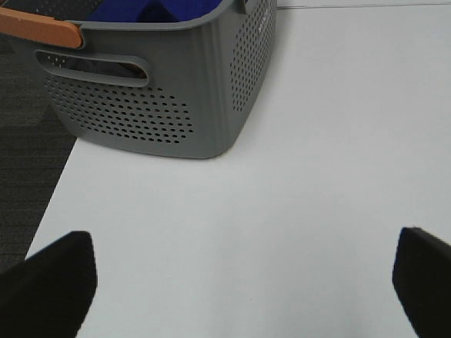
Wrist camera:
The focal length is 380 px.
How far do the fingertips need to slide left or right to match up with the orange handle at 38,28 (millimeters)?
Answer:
My estimate is 176 millimeters left.
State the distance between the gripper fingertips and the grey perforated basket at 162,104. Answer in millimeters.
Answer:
approx 299 millimeters
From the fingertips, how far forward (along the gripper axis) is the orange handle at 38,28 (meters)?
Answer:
0.253 meters ahead.
